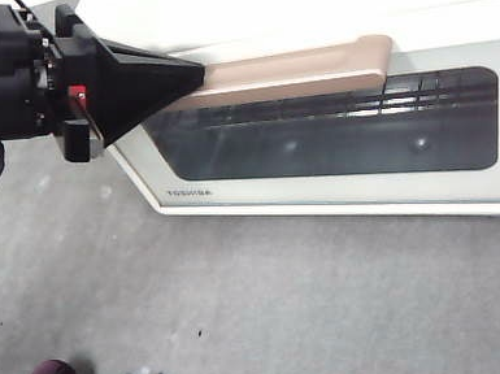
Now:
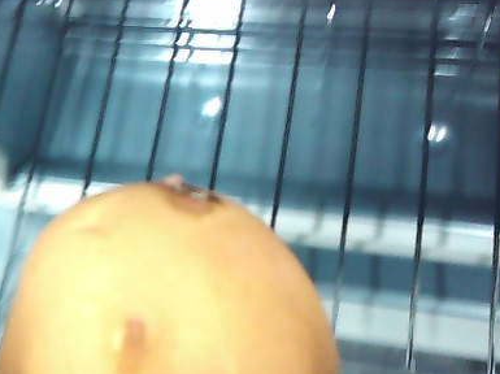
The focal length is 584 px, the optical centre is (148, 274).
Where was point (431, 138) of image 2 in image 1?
[418, 142]
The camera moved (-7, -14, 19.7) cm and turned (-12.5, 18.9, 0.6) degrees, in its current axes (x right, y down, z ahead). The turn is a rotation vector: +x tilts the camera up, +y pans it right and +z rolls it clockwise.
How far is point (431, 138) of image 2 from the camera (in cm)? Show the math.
Same point in image 1: (418, 142)
Lens distortion: small
Corrected for the turn = (418, 142) rotated by (12.5, -18.9, -0.6) degrees = (217, 15)
Parallax in x = 217 - 431 = -214 px
Pixels from centre = 217 - 148 = 69 px
Depth = (focal length * move right - pixels from centre * move ahead) / parallax = (584 * (-7) - 69 * 19.7) / (-214) = (-4088 - 1359.3) / (-214) = -5447.3 / (-214) = 25.5 cm
